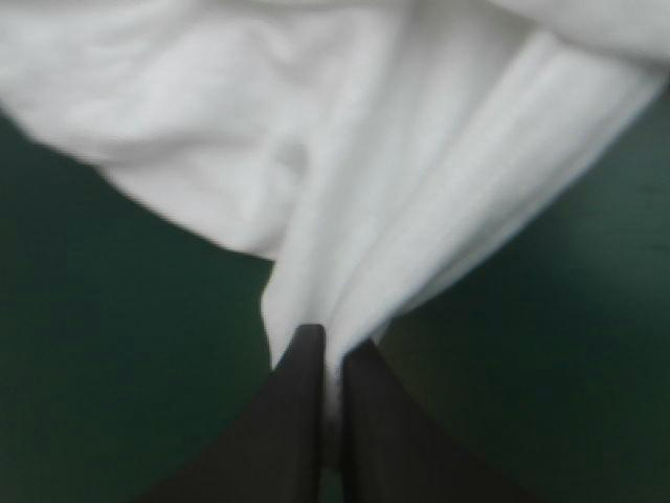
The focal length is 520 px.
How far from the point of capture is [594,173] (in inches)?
5.09

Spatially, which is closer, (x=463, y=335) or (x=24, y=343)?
(x=463, y=335)

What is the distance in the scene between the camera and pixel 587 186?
0.130 meters

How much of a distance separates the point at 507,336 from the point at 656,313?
3.6 centimetres

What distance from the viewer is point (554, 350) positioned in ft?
0.455

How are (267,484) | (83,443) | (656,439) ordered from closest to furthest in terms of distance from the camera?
(267,484) < (656,439) < (83,443)

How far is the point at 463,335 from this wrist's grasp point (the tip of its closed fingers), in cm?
4.4

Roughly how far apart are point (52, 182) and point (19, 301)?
5.1 centimetres

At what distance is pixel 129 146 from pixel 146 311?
0.059 metres

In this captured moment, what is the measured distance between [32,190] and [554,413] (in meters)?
0.188

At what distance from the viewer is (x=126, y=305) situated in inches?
7.31

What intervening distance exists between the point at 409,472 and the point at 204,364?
0.417ft

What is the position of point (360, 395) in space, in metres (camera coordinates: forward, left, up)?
(0.086, -0.005, -0.028)

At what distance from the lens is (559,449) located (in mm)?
142

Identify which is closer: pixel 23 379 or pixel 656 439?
pixel 656 439

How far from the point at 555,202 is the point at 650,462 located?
0.236ft

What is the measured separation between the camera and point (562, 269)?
0.135 metres

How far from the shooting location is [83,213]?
0.610ft

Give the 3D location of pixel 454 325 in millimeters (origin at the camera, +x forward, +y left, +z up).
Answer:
(146, -35, -28)

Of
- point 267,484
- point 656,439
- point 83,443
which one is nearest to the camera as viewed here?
point 267,484

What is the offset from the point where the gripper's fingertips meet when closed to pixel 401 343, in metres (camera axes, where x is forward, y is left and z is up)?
(0.032, -0.019, -0.003)

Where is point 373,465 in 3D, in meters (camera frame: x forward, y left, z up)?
(0.066, -0.005, -0.030)

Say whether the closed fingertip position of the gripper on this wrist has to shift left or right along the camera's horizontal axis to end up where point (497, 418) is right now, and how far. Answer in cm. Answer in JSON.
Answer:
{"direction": "right", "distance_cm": 4.5}

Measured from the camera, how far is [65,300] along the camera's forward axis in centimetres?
19.4

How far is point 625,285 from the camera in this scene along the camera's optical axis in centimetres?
13.1

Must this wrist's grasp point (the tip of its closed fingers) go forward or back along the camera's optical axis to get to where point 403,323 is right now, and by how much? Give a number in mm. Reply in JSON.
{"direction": "forward", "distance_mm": 31}

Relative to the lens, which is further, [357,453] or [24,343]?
[24,343]
